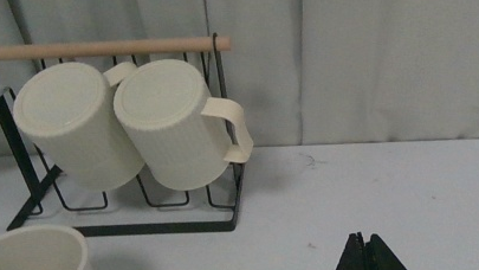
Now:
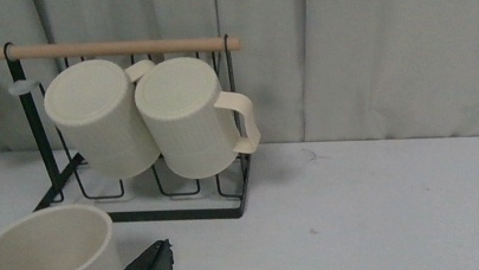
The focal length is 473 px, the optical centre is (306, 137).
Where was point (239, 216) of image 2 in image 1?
[231, 229]
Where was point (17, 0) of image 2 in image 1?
out of view
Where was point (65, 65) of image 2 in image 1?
[42, 67]
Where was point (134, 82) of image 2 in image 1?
[113, 87]
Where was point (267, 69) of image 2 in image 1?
[261, 69]
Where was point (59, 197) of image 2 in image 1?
[38, 209]
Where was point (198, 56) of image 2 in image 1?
[185, 57]
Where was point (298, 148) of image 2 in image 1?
[295, 152]
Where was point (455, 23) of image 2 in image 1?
[464, 18]
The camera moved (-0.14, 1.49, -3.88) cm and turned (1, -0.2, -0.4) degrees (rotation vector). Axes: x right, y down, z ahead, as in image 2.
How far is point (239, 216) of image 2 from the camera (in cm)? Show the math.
In image 1: (231, 229)
Lens distortion: small
Corrected for the turn = (231, 229) rotated by (-1, 0.2, 0.4) degrees = (232, 237)
Parallax in y = 237 − 216 = 21 px
Pixels from centre = 237 − 137 = 100 px
Depth = (focal length × move down − pixels from centre × move ahead) ÷ parallax = (473 × 1.49 − 100 × (-3.88)) ÷ 21 = (704.77 − (-388)) ÷ 21 = 1092.77 ÷ 21 = 52.0 cm
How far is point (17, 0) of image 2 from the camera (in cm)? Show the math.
In image 1: out of view, so can't triangulate
Depth by eye ≈ 50.5 cm
